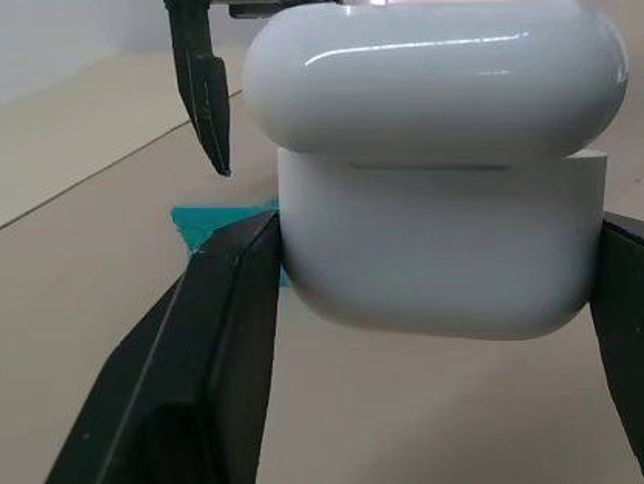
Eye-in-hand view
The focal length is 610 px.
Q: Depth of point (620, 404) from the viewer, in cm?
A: Approx. 8.0 cm.
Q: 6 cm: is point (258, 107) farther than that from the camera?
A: Yes.
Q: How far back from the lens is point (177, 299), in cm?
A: Approx. 7.2 cm.
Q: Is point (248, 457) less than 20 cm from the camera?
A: Yes.
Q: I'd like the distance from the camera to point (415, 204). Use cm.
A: Approx. 8.7 cm.
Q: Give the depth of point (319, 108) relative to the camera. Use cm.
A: Approx. 7.5 cm.
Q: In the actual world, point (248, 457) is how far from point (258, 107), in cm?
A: Approx. 4.3 cm.
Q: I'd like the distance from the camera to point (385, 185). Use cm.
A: Approx. 8.7 cm.
